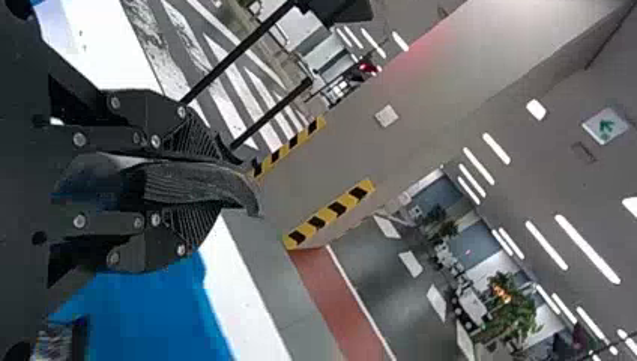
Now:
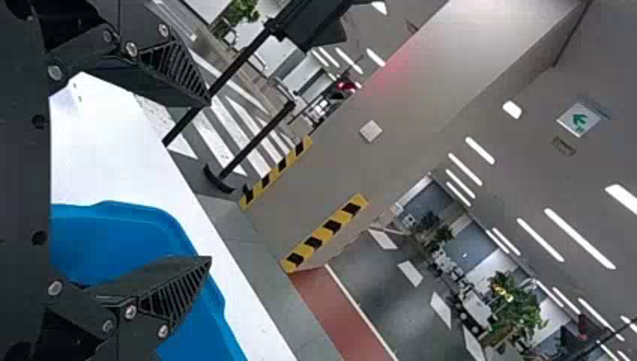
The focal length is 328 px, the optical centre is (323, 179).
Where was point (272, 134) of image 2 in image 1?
[287, 110]
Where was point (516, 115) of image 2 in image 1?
[539, 115]
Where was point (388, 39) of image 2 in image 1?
[415, 23]
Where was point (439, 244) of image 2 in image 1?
[443, 238]
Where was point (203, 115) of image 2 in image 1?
[220, 83]
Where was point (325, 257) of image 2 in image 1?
[326, 239]
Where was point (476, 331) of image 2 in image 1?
[470, 327]
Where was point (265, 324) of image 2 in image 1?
[250, 297]
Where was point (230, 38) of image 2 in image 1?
[255, 8]
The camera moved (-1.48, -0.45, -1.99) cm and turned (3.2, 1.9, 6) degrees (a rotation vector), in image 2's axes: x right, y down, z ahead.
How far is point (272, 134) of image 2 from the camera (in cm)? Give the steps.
Match in image 1: (287, 110)
Lens distortion: small
Without the rotation = (287, 110) rotated by (-3.2, -1.9, -6) degrees = (270, 133)
Parallax in x = 270 − 272 = -2 px, too small to triangulate
Depth by eye ≈ 614.4 cm
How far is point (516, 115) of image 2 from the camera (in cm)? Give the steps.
Match in image 1: (539, 115)
Lens distortion: small
Without the rotation = (539, 115) rotated by (-3.2, -1.9, -6) degrees = (515, 114)
Parallax in x = 515 − 516 = -1 px, too small to triangulate
Depth by eye ≈ 386.5 cm
